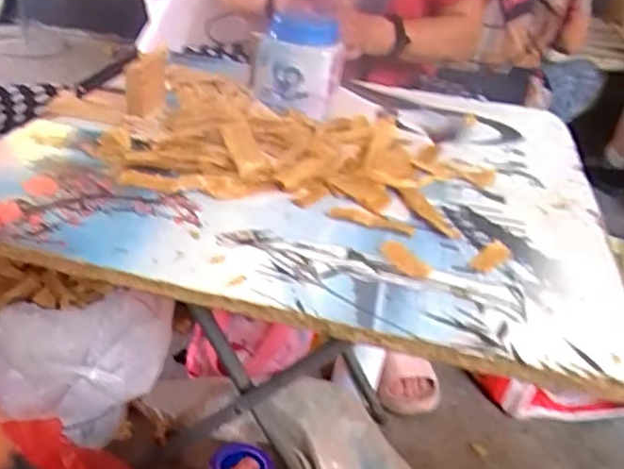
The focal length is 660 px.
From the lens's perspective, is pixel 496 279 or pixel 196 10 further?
pixel 196 10

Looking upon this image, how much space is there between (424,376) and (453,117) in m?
0.449

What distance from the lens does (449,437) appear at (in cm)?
105.8

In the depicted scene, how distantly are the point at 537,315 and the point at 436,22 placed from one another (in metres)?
0.778

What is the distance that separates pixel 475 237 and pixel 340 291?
0.158 metres

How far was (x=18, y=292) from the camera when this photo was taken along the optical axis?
0.749m

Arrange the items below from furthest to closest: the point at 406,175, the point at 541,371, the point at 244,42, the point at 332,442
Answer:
the point at 244,42, the point at 332,442, the point at 406,175, the point at 541,371

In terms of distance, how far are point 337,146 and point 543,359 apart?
32.2cm

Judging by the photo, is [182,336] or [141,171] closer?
[141,171]

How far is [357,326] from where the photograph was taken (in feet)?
1.447

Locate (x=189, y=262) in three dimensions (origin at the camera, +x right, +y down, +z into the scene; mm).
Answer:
(-92, 21, 487)

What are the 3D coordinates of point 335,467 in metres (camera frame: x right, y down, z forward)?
(0.027, 0.272, 0.761)

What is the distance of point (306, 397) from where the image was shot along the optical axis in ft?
2.692

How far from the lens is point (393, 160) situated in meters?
0.668

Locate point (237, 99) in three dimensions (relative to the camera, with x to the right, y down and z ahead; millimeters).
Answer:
(-87, -155, 764)

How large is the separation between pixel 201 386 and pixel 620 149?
1.645m

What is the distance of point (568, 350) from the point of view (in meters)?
0.448

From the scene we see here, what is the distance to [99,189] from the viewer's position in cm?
57.1

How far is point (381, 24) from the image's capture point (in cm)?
115.6

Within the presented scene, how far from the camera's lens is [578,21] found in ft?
5.175

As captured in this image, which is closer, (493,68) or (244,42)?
(244,42)

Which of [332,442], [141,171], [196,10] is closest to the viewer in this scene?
[141,171]

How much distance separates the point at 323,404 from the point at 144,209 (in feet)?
1.285
